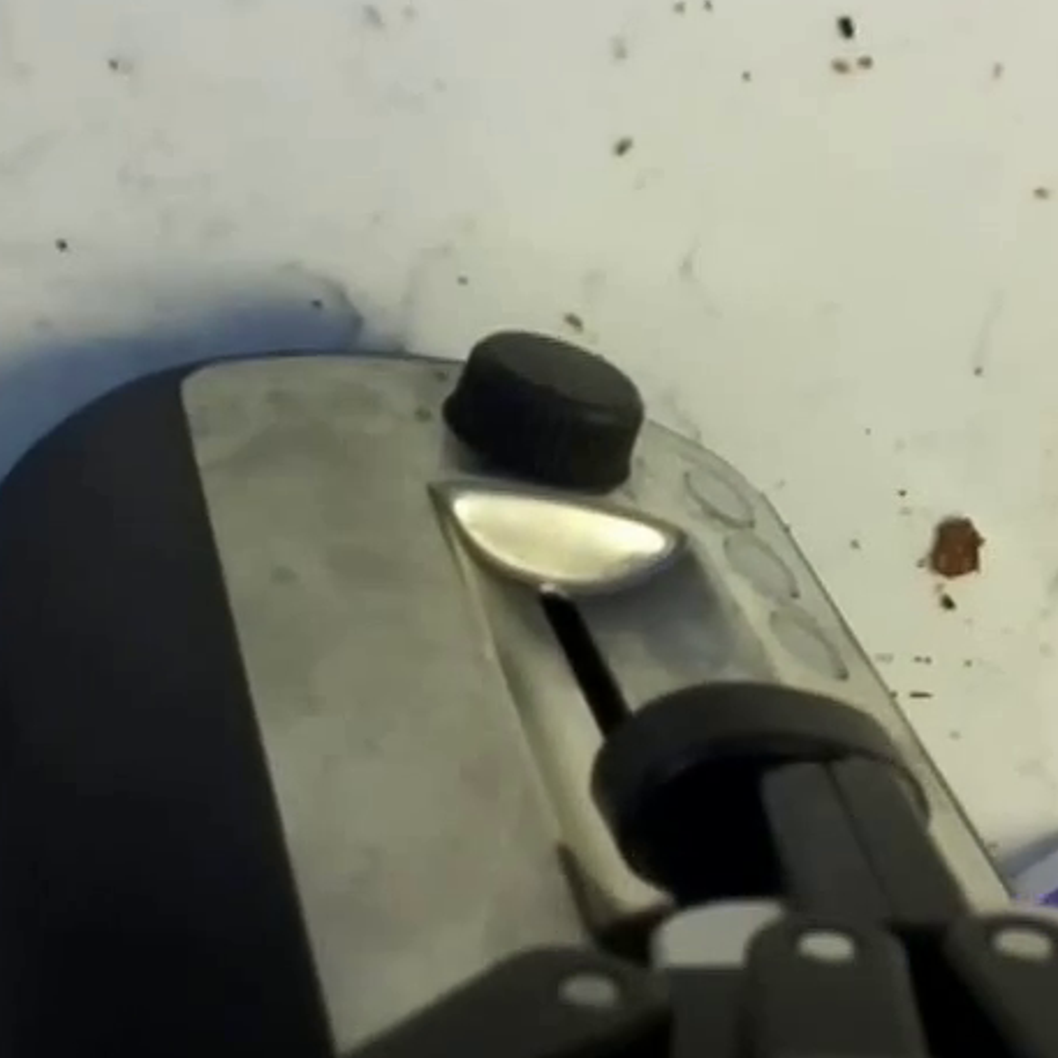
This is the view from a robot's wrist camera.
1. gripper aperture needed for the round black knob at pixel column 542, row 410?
I'd put it at 2.8 centimetres.
